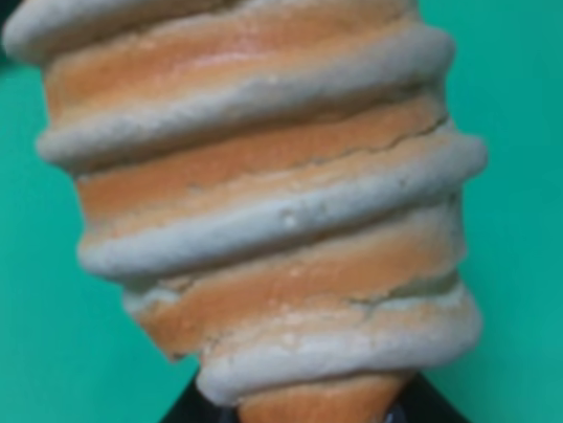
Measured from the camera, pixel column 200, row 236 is 7.4 cm away.
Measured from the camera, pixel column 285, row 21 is 7.3 cm away.
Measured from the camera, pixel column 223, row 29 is 7.3 cm away.
